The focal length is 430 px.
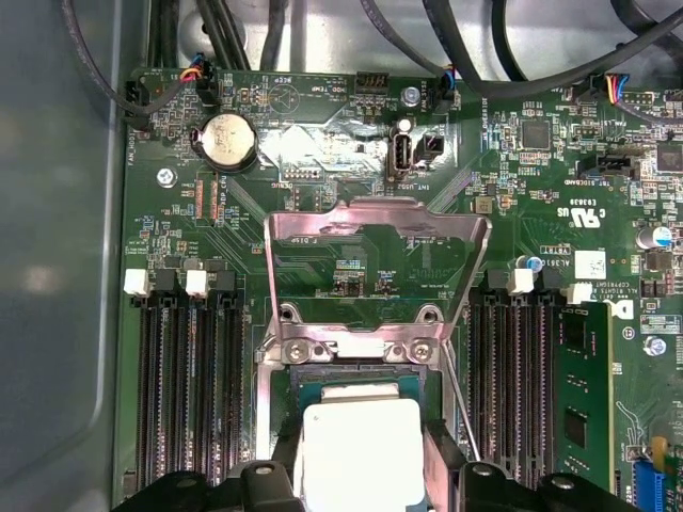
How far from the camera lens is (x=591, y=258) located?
0.559 ft

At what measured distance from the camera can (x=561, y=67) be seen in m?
0.188

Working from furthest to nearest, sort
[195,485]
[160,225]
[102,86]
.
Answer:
[160,225], [102,86], [195,485]

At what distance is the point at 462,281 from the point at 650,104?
110 millimetres

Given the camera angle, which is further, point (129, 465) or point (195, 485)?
point (129, 465)

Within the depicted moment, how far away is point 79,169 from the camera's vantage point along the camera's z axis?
0.136 metres

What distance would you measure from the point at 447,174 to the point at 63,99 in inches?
5.30

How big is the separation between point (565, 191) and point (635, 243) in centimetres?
3.6

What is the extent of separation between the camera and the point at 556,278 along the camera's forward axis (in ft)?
0.497

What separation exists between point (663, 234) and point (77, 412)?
22.2 cm

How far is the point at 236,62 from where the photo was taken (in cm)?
17.8

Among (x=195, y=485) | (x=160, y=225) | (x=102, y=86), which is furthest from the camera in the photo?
(x=160, y=225)

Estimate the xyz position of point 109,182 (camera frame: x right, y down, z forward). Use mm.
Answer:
(-85, -29, 155)

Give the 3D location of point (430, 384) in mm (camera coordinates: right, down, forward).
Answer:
(35, 48, 162)

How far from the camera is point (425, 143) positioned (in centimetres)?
15.9

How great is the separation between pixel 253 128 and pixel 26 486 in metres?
0.131

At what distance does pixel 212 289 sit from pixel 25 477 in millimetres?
73

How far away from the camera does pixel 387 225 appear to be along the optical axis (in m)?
0.166

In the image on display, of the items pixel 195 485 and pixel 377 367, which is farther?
pixel 377 367

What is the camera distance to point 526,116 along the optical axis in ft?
0.565

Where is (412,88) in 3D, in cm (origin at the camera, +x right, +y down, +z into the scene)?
(2.9, -6.9, 16.8)

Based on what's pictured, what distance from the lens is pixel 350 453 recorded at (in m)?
0.146
